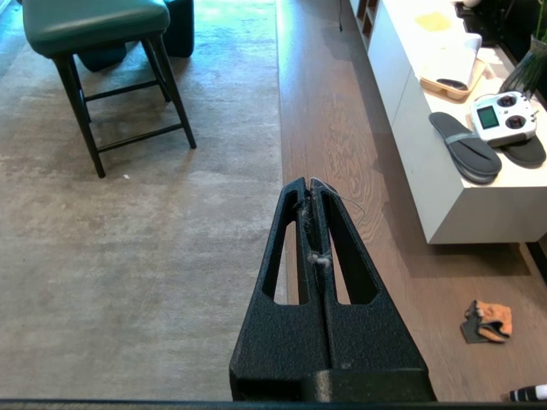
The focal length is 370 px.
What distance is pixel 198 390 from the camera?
1.04m

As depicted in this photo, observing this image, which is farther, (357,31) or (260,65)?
(357,31)

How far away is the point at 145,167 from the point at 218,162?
310 millimetres

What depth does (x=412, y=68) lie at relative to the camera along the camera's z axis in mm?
1326

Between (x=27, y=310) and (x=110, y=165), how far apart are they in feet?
2.12

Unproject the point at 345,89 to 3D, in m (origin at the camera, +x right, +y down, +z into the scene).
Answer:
(0.367, -0.594, 1.905)

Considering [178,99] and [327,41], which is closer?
[178,99]

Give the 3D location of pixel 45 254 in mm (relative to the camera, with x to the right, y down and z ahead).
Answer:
(-811, 178, 1305)

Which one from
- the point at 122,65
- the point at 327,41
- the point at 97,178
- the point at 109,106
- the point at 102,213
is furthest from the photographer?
the point at 327,41

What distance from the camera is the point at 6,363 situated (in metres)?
1.09

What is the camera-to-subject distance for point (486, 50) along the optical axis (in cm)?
139.5

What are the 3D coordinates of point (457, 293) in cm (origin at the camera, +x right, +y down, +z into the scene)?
(62.2, 30.0, 123.0)

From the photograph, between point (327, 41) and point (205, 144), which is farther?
point (327, 41)

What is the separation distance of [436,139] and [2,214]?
5.233 ft

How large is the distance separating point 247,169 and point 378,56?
874mm

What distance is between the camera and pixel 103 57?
1.93 meters

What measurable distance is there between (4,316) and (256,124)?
1.21m

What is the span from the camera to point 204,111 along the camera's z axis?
5.848 ft

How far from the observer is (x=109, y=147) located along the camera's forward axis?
1.46 metres

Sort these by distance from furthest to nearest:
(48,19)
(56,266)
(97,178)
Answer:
(97,178) > (56,266) > (48,19)

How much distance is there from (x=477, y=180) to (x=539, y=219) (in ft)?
1.02

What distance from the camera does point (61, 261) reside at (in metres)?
1.29

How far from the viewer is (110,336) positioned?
1137 mm
